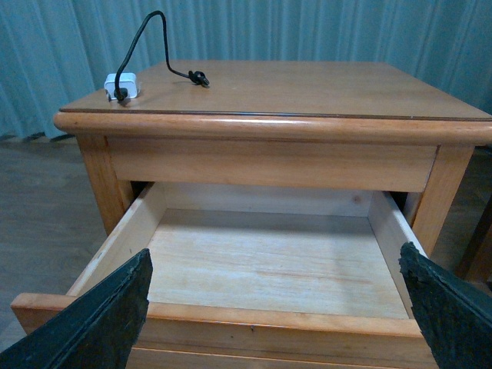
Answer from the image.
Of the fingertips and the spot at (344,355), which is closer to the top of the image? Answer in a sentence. The fingertips are nearer the top of the image than the spot at (344,355).
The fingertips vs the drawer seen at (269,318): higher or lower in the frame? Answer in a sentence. The fingertips are higher in the frame.
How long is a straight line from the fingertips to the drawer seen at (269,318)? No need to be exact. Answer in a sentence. From the fingertips, the distance to the drawer seen at (269,318) comes to 6 inches.
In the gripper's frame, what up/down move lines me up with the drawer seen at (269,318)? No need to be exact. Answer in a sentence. The up/down move of the end effector in its own frame that lines it up with the drawer seen at (269,318) is 5 inches down.
